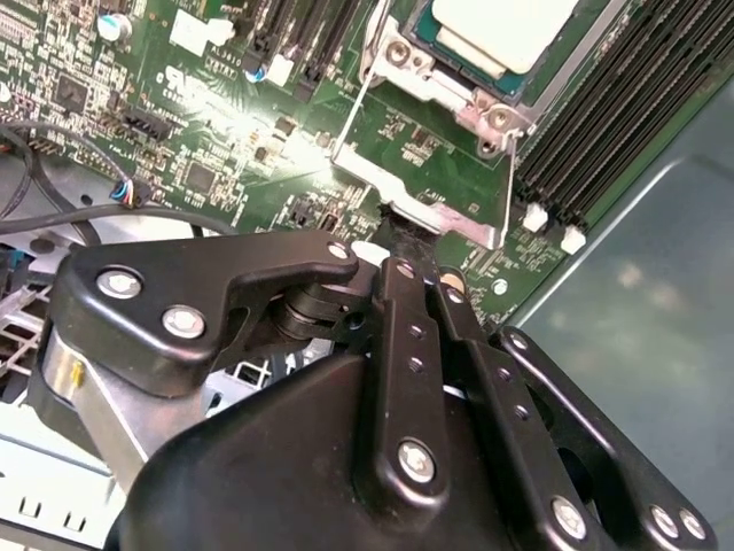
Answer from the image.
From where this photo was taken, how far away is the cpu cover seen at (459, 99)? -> 17.3 cm
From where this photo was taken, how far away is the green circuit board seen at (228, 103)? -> 18.3 cm
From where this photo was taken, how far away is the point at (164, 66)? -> 17.7 cm
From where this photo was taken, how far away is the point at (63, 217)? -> 19.1 cm
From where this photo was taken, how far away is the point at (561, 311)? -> 20.2 cm
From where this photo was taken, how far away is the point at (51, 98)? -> 18.4 cm
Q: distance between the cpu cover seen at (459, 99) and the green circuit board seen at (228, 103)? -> 9.2 cm
